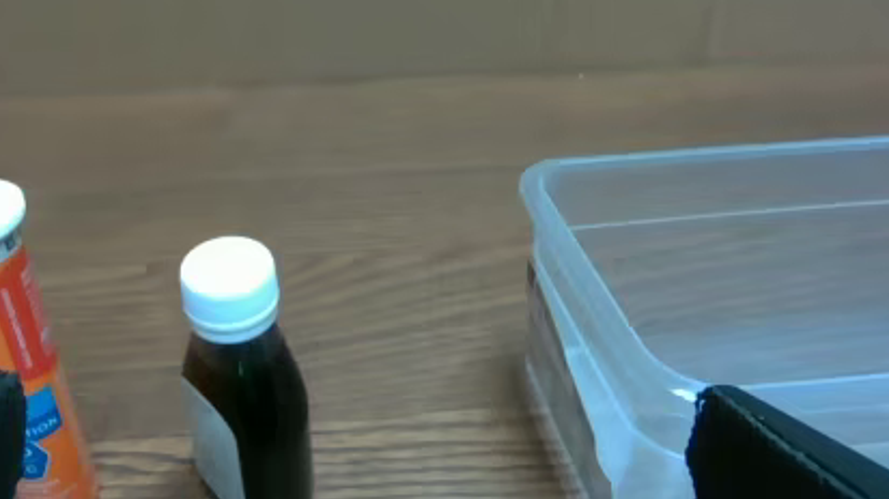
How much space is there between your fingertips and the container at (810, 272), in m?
It's 0.331 m.
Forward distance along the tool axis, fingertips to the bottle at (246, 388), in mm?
I'd say 96 mm.
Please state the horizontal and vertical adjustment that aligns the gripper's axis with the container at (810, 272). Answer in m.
Move 0.223 m right and 0.124 m down.
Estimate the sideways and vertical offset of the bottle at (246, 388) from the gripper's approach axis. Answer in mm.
It's 34 mm left and 88 mm down.
